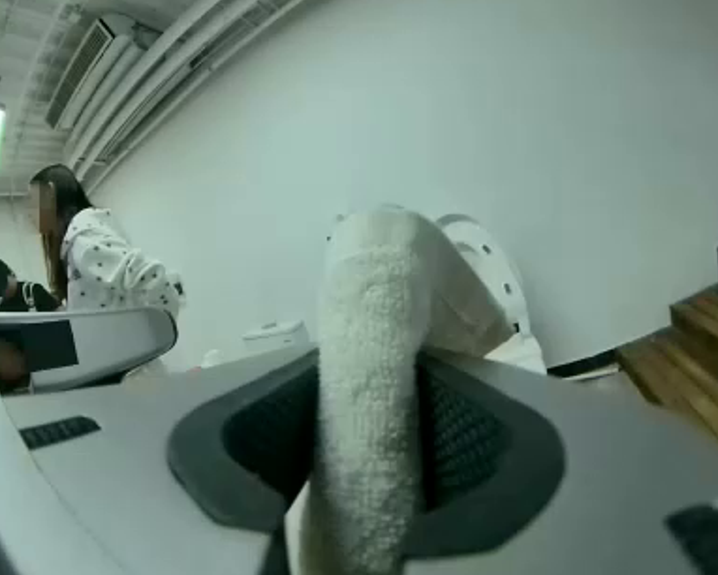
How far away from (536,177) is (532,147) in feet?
0.473

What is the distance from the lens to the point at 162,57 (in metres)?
1.295

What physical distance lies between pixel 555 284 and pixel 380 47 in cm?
153.7

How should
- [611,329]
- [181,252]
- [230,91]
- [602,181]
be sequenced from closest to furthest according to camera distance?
[602,181] → [611,329] → [230,91] → [181,252]

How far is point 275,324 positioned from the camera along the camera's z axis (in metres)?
1.529

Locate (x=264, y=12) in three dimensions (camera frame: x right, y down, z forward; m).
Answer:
(-0.644, -1.684, 1.209)

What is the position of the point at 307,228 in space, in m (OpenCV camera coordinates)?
(-0.304, -0.337, 1.623)

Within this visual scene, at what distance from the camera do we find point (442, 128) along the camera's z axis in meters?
1.197

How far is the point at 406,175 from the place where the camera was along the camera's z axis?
1.329 meters

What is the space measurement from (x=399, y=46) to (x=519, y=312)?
1441 millimetres

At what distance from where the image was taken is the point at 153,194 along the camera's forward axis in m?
2.168

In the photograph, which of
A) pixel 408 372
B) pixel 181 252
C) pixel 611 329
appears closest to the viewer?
pixel 408 372

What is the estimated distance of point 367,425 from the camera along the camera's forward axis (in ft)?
0.306

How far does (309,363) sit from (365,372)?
0.061 ft

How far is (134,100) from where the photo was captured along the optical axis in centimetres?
152.4

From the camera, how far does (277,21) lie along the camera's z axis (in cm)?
131.4

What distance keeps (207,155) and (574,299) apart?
97.28 inches

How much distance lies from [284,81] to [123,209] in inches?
91.91

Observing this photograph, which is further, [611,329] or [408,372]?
[611,329]

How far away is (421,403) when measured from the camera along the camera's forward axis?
102mm

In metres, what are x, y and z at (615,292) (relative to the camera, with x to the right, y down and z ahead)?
(1.232, 0.099, 1.121)

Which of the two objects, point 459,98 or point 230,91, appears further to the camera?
point 230,91

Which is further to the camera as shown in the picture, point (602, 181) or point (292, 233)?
point (292, 233)
